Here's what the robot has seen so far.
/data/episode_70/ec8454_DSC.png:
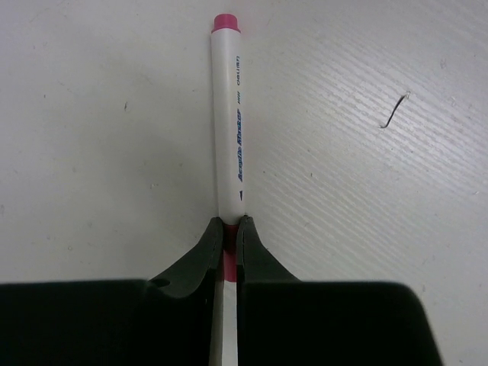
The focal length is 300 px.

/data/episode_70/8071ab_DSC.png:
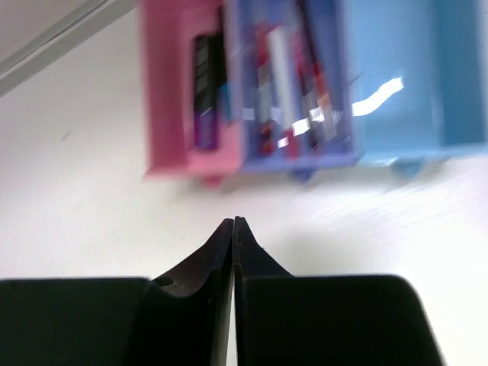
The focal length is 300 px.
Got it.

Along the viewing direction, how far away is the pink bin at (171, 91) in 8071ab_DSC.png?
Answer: 25.9 cm
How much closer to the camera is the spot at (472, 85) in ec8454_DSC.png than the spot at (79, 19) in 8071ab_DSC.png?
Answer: 20.1 cm
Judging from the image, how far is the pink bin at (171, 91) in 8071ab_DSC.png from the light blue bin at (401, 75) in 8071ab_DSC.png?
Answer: 18.8 cm
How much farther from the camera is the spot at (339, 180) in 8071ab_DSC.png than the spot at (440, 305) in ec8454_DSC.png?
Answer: 10.7 cm
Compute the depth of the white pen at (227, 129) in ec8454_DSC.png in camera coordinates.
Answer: 13.6 cm
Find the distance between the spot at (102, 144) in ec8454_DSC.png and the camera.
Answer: 15.1 cm
